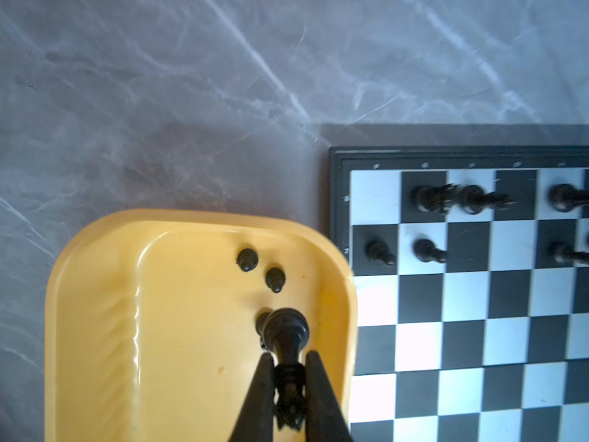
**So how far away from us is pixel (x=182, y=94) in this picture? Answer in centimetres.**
18.7

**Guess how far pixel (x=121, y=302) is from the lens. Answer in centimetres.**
18.5

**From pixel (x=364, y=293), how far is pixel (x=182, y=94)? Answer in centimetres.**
18.8

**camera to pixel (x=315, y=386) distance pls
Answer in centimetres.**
7.6

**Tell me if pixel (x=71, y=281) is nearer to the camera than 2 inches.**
No.

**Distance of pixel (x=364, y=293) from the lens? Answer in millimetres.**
194

